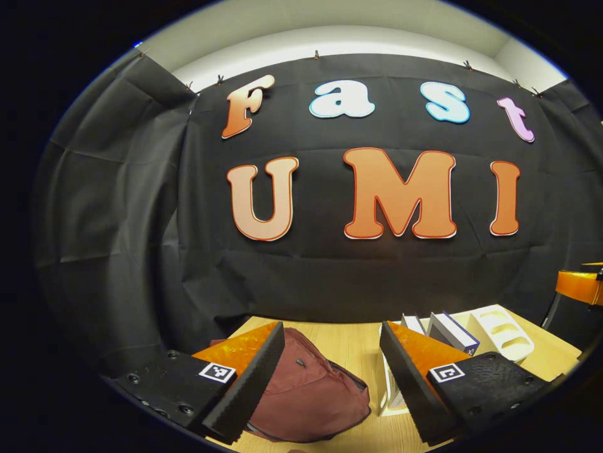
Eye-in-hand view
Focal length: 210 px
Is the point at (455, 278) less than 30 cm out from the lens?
Nope
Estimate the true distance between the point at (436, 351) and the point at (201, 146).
Around 93.7 cm
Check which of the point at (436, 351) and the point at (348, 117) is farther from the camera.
The point at (348, 117)
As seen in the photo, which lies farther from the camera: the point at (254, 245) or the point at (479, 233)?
The point at (254, 245)
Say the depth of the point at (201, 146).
Around 71.8 cm
